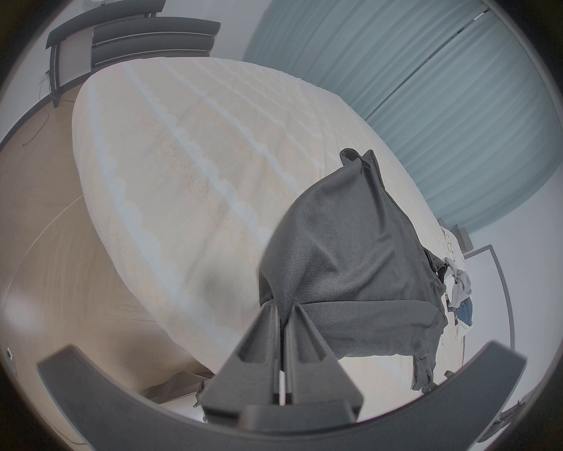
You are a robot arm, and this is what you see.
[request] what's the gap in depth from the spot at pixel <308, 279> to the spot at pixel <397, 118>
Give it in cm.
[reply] Approx. 82.1 cm
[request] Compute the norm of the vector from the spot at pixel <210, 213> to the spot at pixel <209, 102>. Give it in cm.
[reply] Approx. 18.0 cm
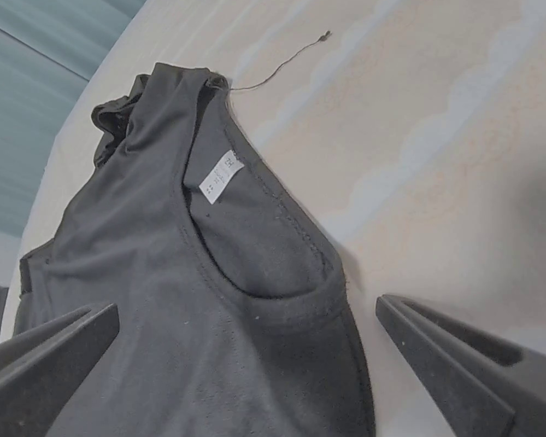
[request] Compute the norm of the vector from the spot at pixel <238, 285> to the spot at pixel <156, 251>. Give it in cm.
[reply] Approx. 8.2 cm
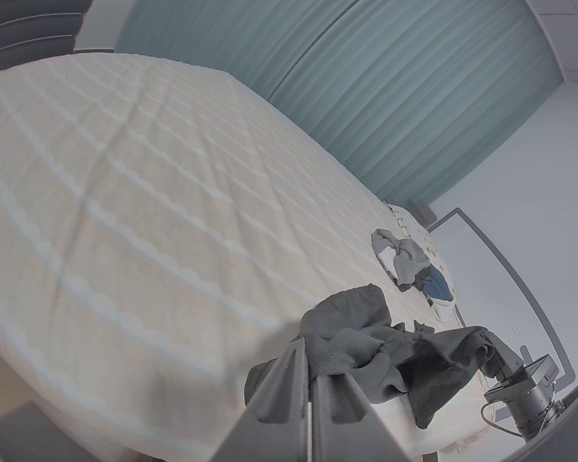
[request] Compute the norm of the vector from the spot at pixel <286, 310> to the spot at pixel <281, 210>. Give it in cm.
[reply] Approx. 21.0 cm
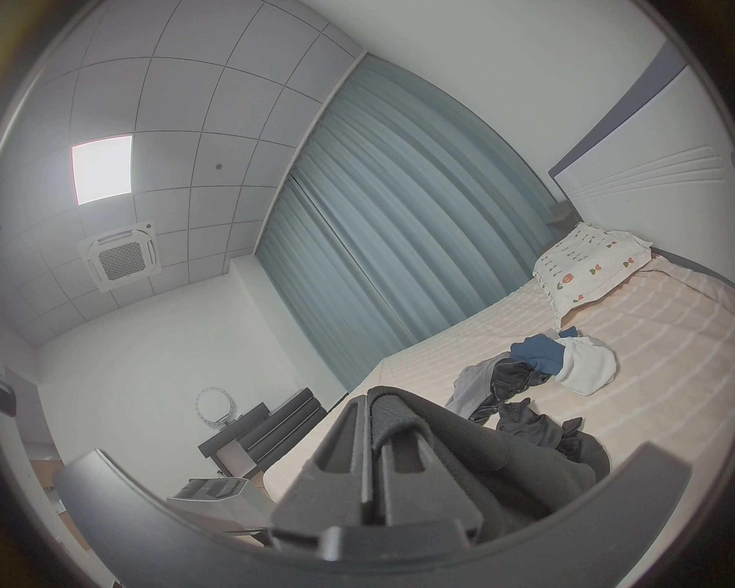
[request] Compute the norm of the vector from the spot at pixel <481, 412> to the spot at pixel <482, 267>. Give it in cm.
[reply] Approx. 126.5 cm
